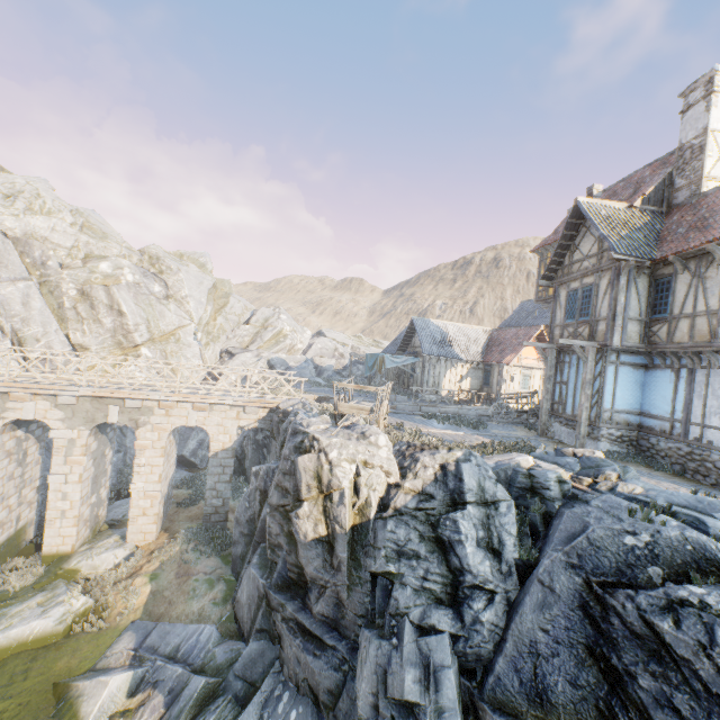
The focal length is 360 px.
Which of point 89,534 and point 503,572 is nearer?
point 503,572

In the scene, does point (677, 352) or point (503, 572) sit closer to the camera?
point (503, 572)

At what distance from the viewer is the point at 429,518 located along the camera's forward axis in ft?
27.7

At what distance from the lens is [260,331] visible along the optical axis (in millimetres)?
38125

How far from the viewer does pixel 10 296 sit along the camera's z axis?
77.3ft

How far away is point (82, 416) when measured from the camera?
49.6ft

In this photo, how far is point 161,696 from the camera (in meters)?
9.45

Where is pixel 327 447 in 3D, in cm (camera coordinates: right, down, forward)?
(-88, 238, 984)

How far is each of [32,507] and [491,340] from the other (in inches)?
1221

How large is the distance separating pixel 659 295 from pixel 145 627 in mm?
20380

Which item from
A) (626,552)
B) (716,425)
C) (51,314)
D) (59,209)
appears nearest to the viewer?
(626,552)

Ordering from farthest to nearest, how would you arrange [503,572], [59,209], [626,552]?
[59,209]
[503,572]
[626,552]

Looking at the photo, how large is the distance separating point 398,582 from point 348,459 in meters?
3.04

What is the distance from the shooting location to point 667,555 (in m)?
6.29

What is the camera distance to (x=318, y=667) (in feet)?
27.3

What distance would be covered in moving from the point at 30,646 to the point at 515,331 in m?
30.3

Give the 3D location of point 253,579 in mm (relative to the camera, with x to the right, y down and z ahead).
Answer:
(-3232, 6687, 10945)

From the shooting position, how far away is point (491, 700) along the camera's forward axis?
21.4ft

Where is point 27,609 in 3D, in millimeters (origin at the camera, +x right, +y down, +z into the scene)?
(-10822, 8112, 11719)

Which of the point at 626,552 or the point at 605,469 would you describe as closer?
the point at 626,552

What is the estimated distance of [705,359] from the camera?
36.7 ft

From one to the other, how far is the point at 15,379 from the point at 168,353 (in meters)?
17.9

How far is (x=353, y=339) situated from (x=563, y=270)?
39.6 meters
